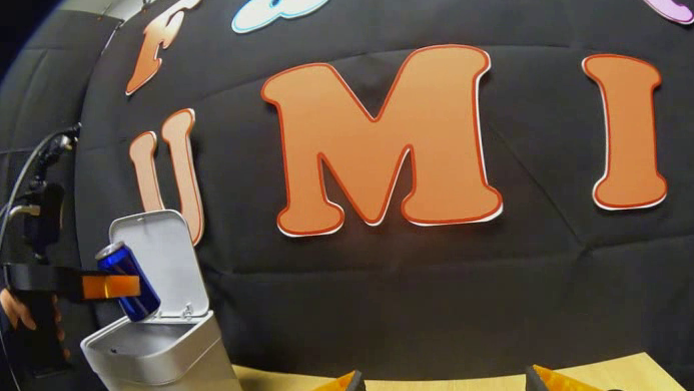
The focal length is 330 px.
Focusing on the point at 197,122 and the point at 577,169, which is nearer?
the point at 577,169

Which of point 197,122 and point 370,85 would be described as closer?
point 370,85

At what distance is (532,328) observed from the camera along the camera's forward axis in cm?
55.2

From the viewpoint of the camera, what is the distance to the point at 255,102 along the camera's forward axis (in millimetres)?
666

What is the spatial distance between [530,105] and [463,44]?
7.84 inches

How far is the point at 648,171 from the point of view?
0.462m

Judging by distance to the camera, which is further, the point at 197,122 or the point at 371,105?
the point at 197,122

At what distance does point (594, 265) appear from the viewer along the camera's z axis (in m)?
0.508

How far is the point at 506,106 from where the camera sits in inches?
21.49

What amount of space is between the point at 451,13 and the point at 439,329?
0.781 metres

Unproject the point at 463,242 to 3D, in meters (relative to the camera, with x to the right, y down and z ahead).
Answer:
(0.223, 0.101, 0.581)

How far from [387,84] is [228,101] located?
14.23 inches

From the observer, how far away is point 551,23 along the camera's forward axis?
0.510 meters

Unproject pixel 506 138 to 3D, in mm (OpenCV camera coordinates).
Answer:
(295, -131, 550)

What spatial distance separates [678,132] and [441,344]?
32.20 inches

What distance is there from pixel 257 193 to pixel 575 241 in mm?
679

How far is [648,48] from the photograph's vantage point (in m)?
0.440

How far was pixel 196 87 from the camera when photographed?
707 mm

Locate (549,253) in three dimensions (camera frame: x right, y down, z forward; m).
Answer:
(0.401, 0.126, 0.537)

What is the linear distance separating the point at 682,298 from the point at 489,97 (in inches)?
30.37

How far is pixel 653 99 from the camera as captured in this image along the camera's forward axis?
446mm
